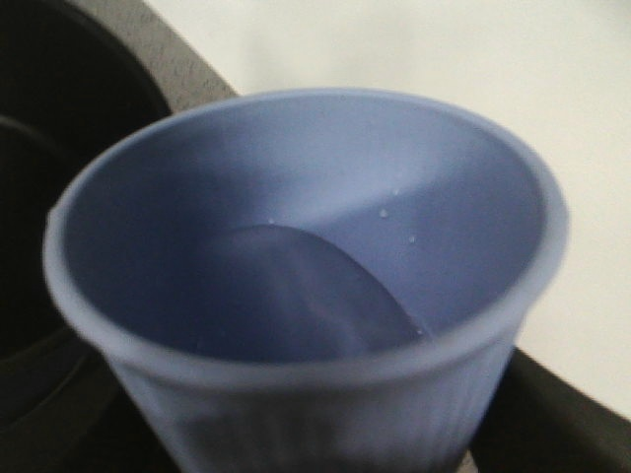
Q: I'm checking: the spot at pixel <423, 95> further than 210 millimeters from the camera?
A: yes
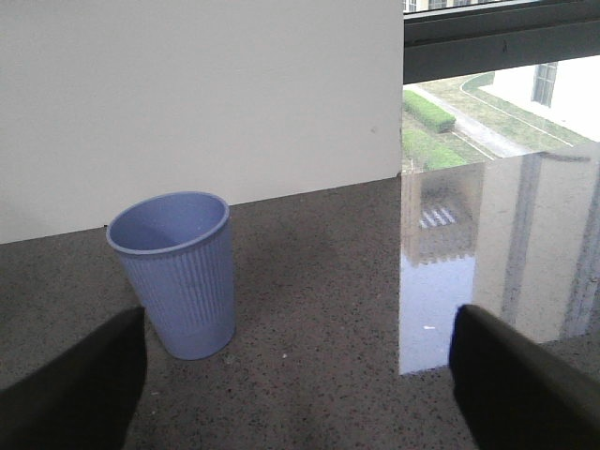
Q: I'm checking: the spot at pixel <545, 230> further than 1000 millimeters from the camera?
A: no
